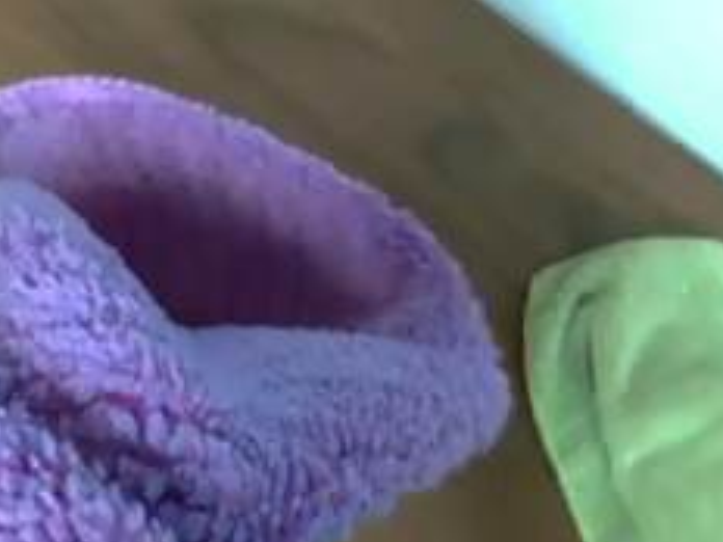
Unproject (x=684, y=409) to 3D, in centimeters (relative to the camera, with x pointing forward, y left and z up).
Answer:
(51.5, -15.3, -6.7)

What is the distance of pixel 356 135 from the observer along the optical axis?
20.06 inches

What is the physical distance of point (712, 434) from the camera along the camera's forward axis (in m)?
0.511

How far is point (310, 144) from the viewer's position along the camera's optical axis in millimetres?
496

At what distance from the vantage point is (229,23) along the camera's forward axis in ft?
1.599

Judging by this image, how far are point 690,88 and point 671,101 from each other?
0.64 inches

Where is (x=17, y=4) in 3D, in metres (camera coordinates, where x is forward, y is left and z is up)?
(0.437, 0.155, 0.120)

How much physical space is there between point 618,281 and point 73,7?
0.964ft

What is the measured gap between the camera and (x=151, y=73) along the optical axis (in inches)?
18.20

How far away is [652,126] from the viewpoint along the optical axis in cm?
60.7

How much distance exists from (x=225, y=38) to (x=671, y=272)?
0.826 ft

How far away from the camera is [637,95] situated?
0.608 meters

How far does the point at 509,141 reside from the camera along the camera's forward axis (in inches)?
21.84

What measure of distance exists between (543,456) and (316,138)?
0.196 m

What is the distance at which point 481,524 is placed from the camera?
0.501m

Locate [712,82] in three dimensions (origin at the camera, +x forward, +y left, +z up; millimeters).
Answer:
(585, -190, 104)

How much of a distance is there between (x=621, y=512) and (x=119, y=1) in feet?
1.144
